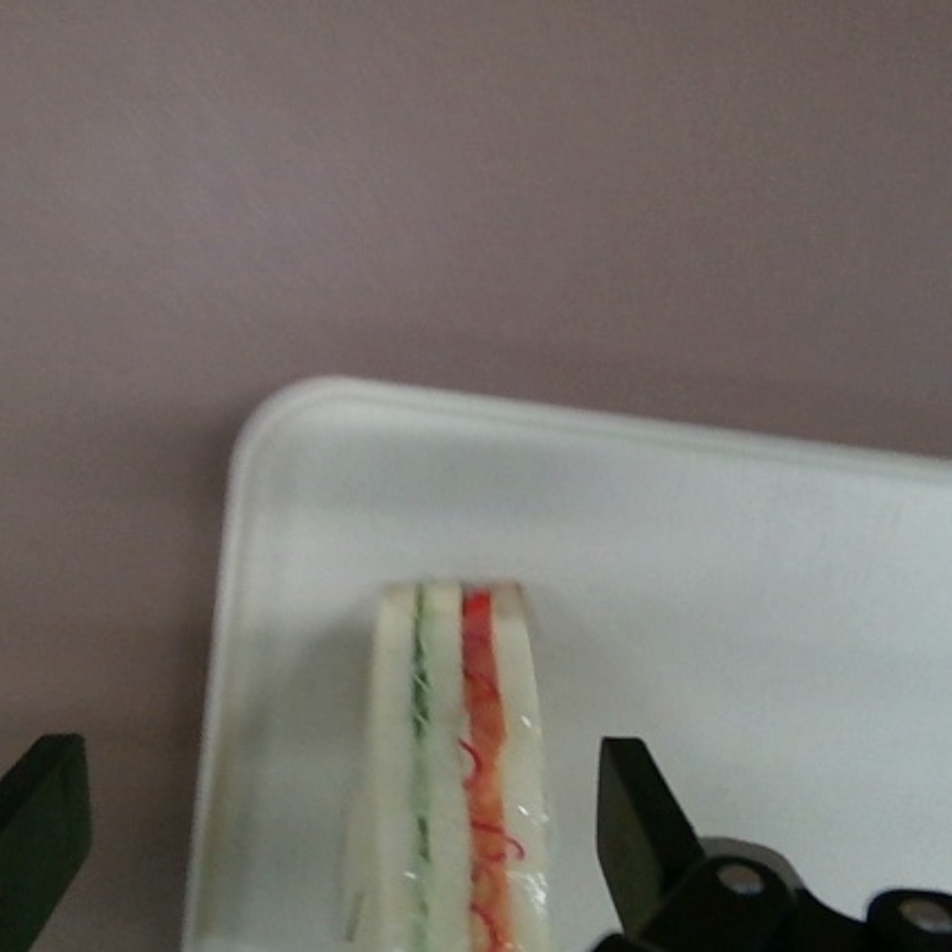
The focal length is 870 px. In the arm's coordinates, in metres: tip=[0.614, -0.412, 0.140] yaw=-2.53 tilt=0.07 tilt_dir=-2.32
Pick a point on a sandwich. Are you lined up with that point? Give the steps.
Sandwich: pixel (454, 818)
Going straight down, the gripper lands at: (348, 566)
Gap right in the picture ≈ 0.028 m
Gap up in the picture ≈ -0.058 m
Picture right, in the arm's axes = (cos(yaw), sin(yaw)) = (cos(-2.53), sin(-2.53)) = (-0.819, -0.574)
Picture up, in the arm's axes = (-sin(yaw), cos(yaw)) = (0.574, -0.819)
Move = gap right × picture right + gap up × picture up = 0.028 × (-0.819, -0.574) + (-0.058) × (0.574, -0.819) = (-0.056, 0.031) m
Goal = tip + move = (0.614, -0.412) + (-0.056, 0.031) = (0.558, -0.381) m
Distance to move = √((-0.056)² + 0.031²) = 0.064 m
Lined up (within 0.02 m)? 0.064 ≥ 0.02, so no
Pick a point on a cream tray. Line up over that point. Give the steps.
Cream tray: pixel (813, 571)
Going straight down, the gripper lands at: (348, 566)
Gap right in the picture ≈ 0.164 m
Gap up in the picture ≈ -0.008 m
Picture right, in the arm's axes = (cos(yaw), sin(yaw)) = (cos(-2.53), sin(-2.53)) = (-0.819, -0.574)
Picture up, in the arm's axes = (-sin(yaw), cos(yaw)) = (0.574, -0.819)
Move = gap right × picture right + gap up × picture up = 0.164 × (-0.819, -0.574) + (-0.008) × (0.574, -0.819) = (-0.139, -0.088) m
Goal = tip + move = (0.614, -0.412) + (-0.139, -0.088) = (0.475, -0.500) m
Distance to move = √((-0.139)² + (-0.088)²) = 0.165 m
Lined up before moving (within 0.02 m)? 0.165 ≥ 0.02, so no
